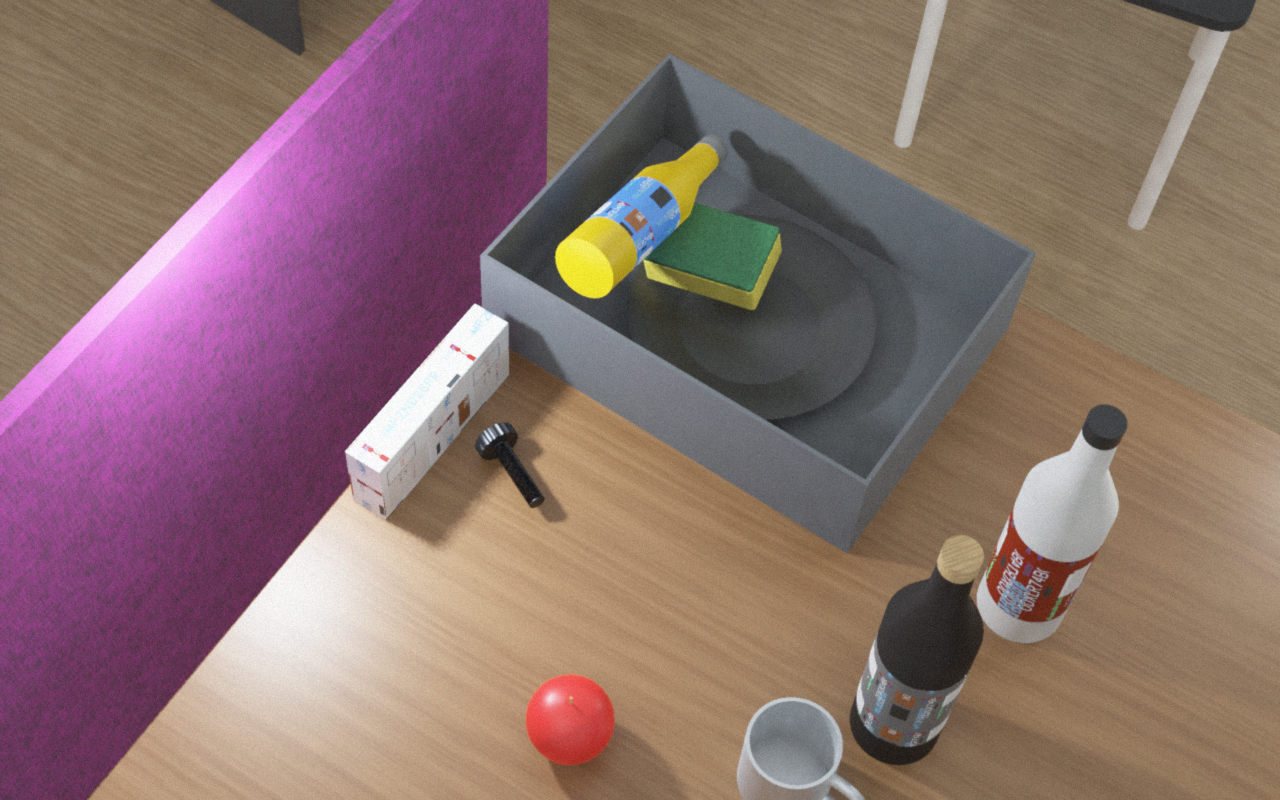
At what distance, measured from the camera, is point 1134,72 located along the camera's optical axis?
10.192 ft

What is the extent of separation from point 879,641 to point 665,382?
1.061 ft

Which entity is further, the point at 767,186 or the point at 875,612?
the point at 767,186

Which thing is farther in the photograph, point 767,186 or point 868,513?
point 767,186

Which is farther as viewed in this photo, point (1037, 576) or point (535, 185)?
point (535, 185)

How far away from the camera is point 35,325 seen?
107.96 inches

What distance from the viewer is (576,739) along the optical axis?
1527 mm

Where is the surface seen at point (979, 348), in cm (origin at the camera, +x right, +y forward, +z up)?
(30.7, 173.8, 4.7)

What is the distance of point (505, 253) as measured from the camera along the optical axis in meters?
1.74

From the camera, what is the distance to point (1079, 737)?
161.0 cm

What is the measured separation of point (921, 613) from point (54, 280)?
176.4 centimetres

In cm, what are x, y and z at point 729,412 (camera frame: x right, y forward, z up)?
(7.6, 163.9, -1.1)

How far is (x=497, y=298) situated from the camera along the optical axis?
5.699ft

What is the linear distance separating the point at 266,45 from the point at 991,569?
1824 millimetres

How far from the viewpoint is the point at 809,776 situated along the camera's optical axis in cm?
157.5

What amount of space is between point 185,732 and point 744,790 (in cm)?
46.0

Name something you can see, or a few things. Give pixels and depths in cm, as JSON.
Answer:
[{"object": "plate", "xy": [770, 341], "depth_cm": 180.3}]

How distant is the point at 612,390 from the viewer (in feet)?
5.69
